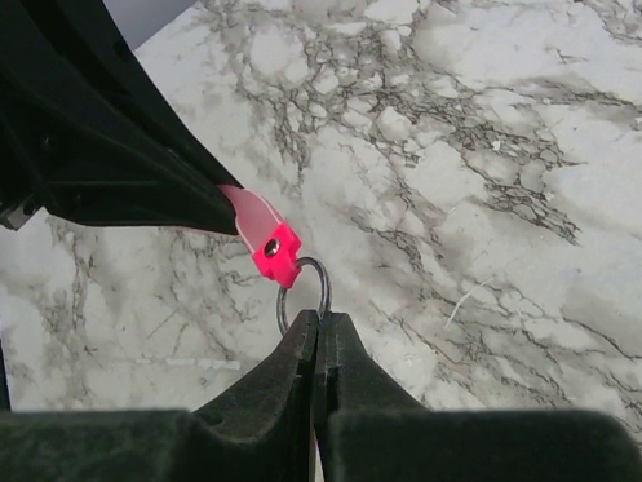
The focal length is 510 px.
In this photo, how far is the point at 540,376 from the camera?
250 mm

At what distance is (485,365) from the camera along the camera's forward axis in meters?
0.27

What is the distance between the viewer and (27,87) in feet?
0.58

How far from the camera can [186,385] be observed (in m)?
0.34

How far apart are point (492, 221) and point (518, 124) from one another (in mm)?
79

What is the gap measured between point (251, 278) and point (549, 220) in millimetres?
201

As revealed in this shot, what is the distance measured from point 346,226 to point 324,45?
21.2 cm

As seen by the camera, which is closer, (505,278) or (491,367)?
(491,367)

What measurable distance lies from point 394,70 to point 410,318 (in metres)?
0.22

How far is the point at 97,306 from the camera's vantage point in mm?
415

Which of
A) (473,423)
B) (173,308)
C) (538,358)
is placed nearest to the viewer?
(473,423)

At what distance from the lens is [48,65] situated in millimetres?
181

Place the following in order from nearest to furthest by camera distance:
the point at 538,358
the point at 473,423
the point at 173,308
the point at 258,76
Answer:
1. the point at 473,423
2. the point at 538,358
3. the point at 173,308
4. the point at 258,76

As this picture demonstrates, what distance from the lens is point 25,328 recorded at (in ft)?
1.44

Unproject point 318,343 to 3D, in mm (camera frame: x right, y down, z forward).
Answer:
(-1, 23, 116)

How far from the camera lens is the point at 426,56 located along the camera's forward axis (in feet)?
1.35

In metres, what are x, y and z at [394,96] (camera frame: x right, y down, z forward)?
(0.058, -0.114, 0.403)

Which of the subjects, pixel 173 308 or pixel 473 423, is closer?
pixel 473 423

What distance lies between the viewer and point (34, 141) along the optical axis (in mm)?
200

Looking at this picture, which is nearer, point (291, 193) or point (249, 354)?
point (249, 354)

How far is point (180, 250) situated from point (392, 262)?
18.0 centimetres

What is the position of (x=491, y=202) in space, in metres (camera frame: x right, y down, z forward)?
(0.107, -0.024, 0.316)

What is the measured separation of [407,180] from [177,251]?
190 mm
